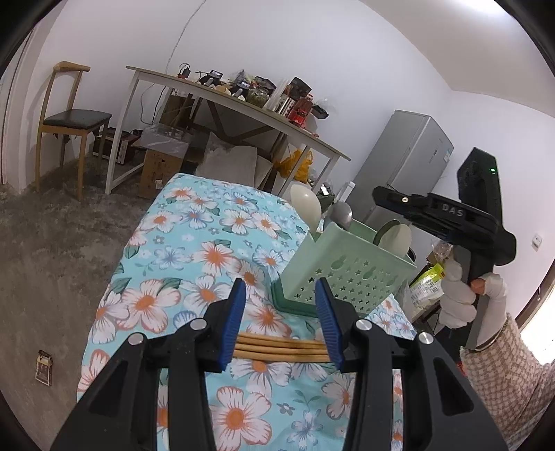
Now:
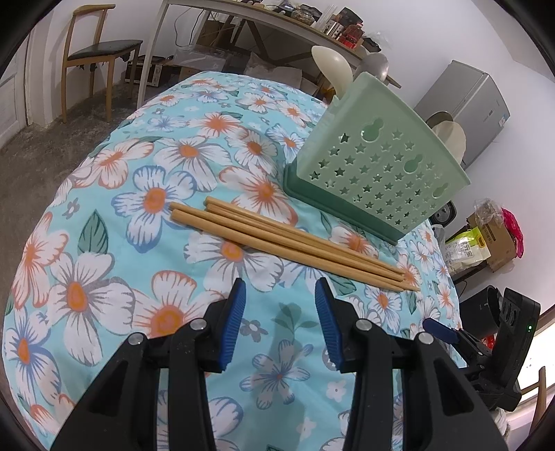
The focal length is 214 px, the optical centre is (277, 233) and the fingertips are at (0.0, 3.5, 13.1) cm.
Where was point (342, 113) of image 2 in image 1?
[317, 257]
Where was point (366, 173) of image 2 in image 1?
[335, 287]
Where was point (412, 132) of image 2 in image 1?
[367, 254]
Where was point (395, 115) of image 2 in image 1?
[355, 248]
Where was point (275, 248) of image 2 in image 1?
[283, 357]
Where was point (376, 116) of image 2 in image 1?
[341, 254]
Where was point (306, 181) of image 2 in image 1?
[291, 300]
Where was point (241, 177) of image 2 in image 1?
[250, 310]
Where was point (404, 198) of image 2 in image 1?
[364, 294]
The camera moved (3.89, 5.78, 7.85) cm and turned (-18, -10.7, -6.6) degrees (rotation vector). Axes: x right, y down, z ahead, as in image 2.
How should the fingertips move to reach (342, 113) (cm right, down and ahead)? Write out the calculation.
In image 1: (317, 257)
Lens distortion: too large to triangulate
Depth ≈ 15.1 cm
Right of the camera ≈ 5.4 cm
Down from the camera ≈ -9.9 cm
Offset = (right, down, depth) - fingertips = (5.4, -9.9, 15.1) - (0.0, 3.5, 13.1) = (5.4, -13.4, 2.0) cm
Between the fingers? no
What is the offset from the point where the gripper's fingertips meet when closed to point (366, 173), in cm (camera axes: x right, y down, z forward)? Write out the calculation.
In image 1: (335, 287)
Lens distortion: too large to triangulate
Depth ≈ 19.2 cm
Right of the camera ≈ 8.8 cm
Down from the camera ≈ -6.0 cm
Offset = (right, down, depth) - fingertips = (8.8, -6.0, 19.2) - (0.0, 3.5, 13.1) = (8.8, -9.5, 6.1) cm
Between the fingers? no
